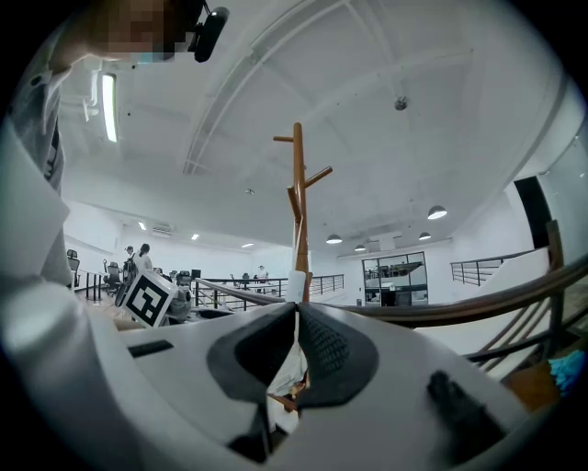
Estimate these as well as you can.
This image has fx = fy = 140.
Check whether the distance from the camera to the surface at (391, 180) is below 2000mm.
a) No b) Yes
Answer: a
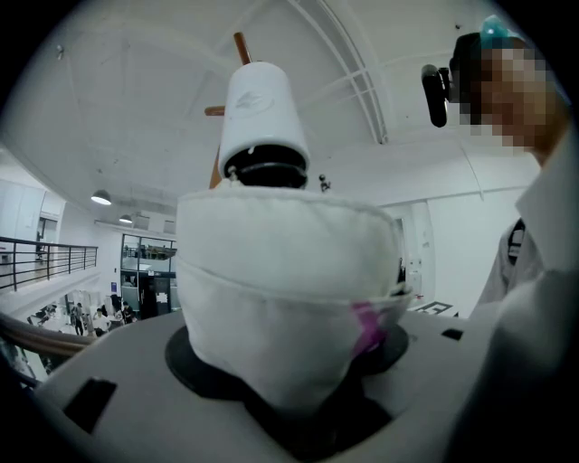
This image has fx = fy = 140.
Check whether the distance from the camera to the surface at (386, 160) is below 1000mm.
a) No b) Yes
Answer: a
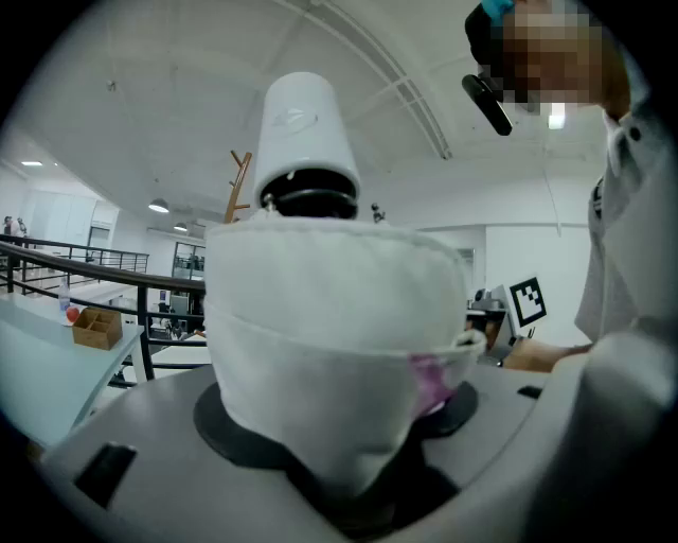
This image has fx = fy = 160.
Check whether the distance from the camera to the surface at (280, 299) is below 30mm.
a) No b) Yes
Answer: a
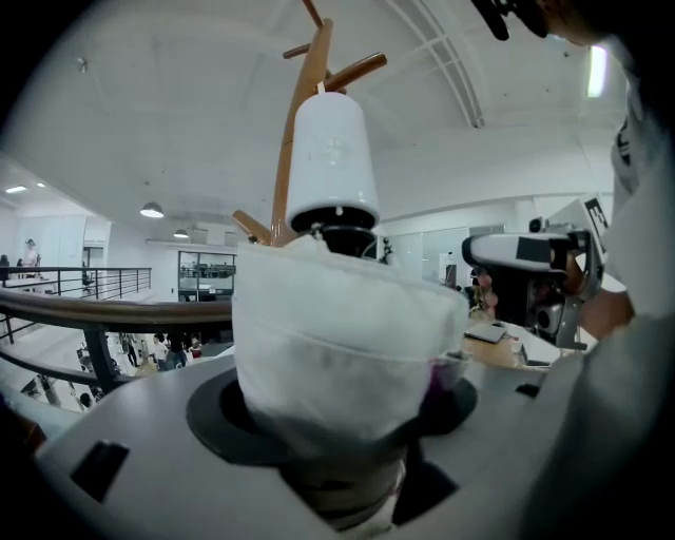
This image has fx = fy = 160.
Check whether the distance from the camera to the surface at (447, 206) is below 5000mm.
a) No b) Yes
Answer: b
